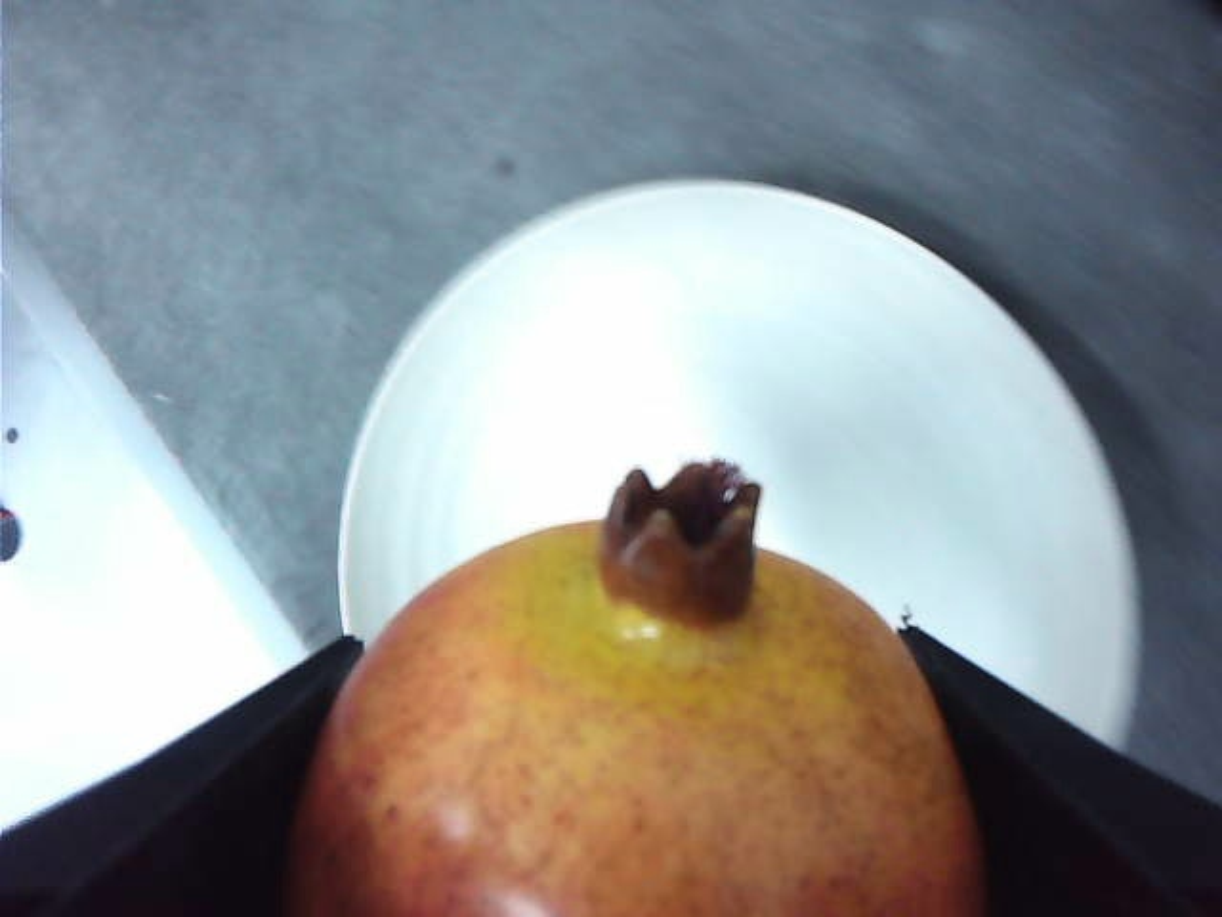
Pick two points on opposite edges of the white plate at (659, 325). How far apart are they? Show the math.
True size ≈ 19.1 cm
Edge pixels: (380, 386), (1114, 488)
Apparent size = √((1114 − 380)² + (488 − 386)²) = 741 px
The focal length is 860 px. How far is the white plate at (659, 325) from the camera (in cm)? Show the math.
Depth = focal length × true size / apparent size = 860 × 19.1 / 741 = 22.2 cm
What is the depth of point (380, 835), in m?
0.071
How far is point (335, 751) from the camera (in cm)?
8.2
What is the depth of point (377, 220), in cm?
26.9
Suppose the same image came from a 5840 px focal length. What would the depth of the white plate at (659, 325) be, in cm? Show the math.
Depth = focal length × true size / apparent size = 5840 × 19.1 / 741 = 150.5 cm
